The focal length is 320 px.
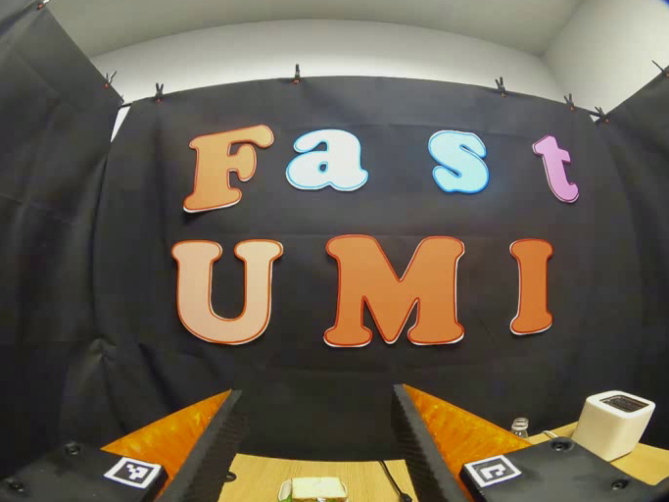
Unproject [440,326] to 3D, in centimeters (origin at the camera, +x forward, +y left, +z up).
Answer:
(68.8, -25.0, -20.1)

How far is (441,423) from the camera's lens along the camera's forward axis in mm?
99

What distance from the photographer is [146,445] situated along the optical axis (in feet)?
0.237

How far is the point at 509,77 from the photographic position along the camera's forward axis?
5.715 ft

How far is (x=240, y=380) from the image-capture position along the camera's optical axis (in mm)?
674

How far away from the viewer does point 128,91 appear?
5.110ft

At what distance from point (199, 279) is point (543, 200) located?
99.5cm

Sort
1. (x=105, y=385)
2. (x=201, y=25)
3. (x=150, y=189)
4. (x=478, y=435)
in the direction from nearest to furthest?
(x=478, y=435) < (x=105, y=385) < (x=150, y=189) < (x=201, y=25)

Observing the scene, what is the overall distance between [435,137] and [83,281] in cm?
109.9

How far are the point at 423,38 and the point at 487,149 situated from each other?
1701 mm

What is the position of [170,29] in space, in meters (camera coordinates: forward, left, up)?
(1.637, 1.260, 2.029)

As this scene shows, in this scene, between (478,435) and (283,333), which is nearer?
(478,435)

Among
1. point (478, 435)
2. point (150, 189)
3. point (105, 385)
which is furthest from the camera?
point (150, 189)

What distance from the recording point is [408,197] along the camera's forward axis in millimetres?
780

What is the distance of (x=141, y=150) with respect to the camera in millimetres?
842

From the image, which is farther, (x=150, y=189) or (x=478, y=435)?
(x=150, y=189)

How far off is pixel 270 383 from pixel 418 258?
0.488m

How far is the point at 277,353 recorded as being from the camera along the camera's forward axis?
0.688 m

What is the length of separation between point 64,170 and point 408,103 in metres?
1.070

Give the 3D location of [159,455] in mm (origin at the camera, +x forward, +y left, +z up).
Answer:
(69, 55, -76)

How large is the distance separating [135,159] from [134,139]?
0.335ft

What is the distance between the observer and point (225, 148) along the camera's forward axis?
84.3cm

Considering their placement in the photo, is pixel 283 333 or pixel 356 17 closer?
pixel 283 333
